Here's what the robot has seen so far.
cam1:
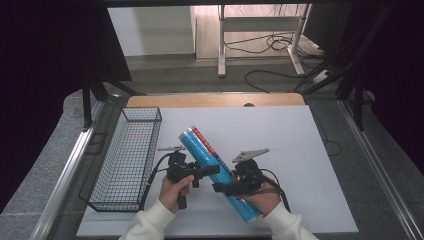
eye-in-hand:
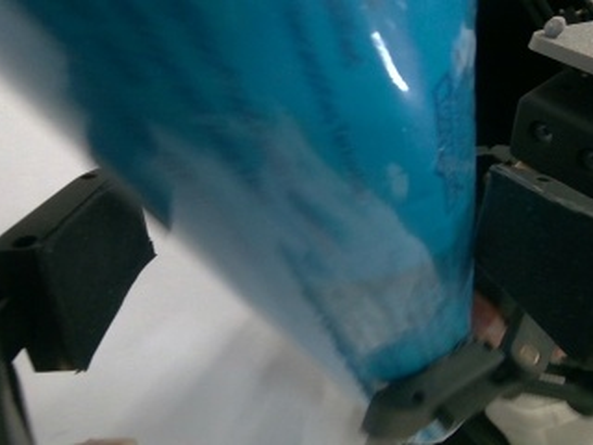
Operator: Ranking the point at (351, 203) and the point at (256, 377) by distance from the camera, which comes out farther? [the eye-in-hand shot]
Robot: the point at (256, 377)
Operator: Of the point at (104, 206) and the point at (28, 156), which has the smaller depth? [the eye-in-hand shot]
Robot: the point at (104, 206)
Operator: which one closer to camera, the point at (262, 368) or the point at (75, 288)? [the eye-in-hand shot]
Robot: the point at (75, 288)
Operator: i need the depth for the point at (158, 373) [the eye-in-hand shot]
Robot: 18.2 centimetres
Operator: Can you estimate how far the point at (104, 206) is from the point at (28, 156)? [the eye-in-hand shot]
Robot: 14.4 centimetres
